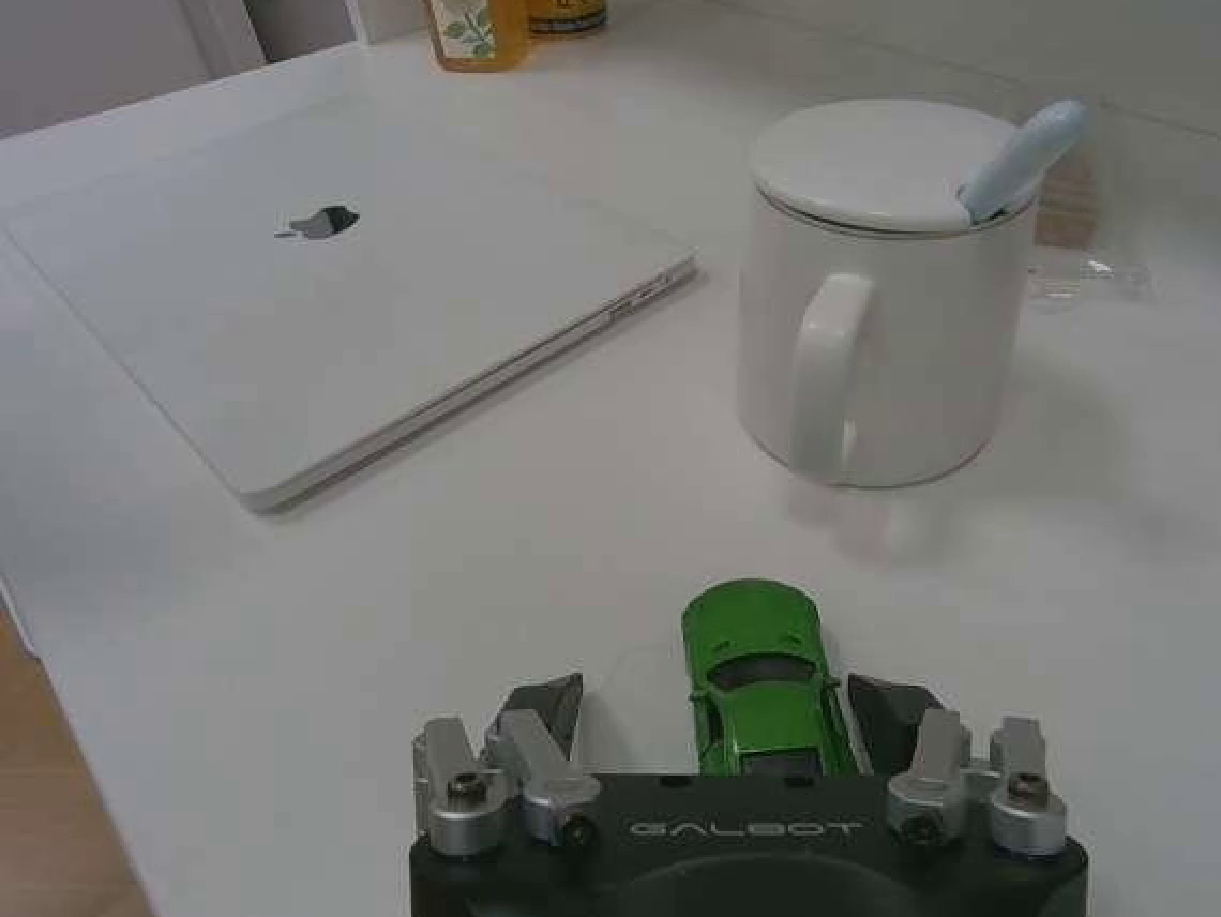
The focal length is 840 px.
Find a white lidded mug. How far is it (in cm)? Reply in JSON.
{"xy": [877, 288], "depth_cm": 22.4}
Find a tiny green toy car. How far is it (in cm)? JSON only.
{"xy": [755, 671], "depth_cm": 21.0}
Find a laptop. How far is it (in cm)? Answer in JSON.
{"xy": [322, 288], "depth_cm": 36.2}
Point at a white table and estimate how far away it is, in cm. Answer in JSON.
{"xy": [277, 695], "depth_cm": 23.2}
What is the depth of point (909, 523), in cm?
26.6
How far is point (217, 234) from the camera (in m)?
0.401
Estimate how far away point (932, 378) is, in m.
0.246
